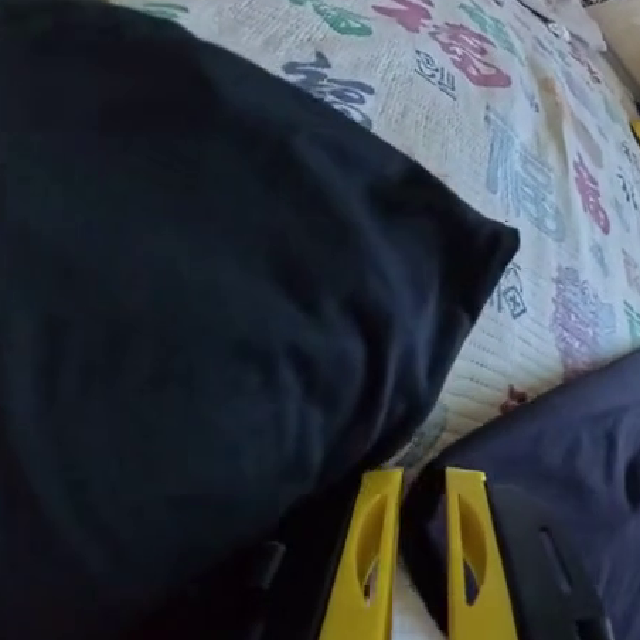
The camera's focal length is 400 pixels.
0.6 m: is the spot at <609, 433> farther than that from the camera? No.
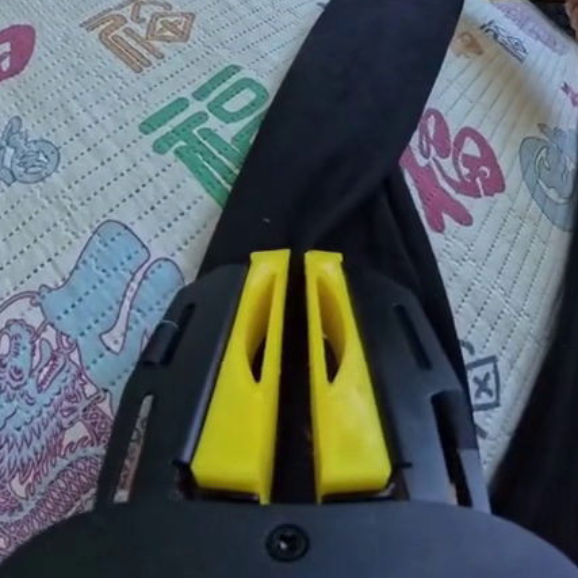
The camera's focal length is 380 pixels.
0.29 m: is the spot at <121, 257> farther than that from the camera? No.
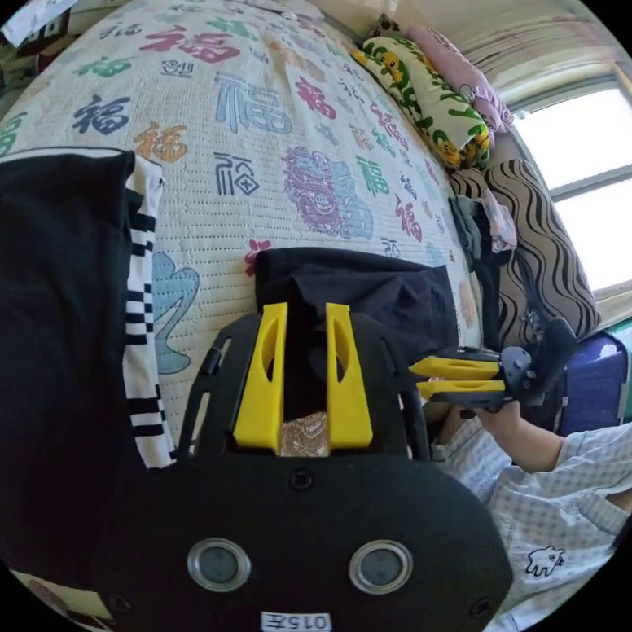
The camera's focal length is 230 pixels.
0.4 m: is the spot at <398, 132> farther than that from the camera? Yes.
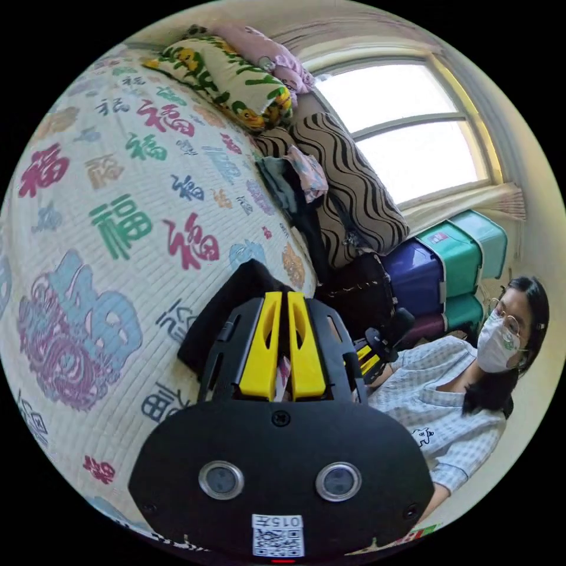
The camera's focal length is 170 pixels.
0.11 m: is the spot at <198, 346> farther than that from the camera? Yes.
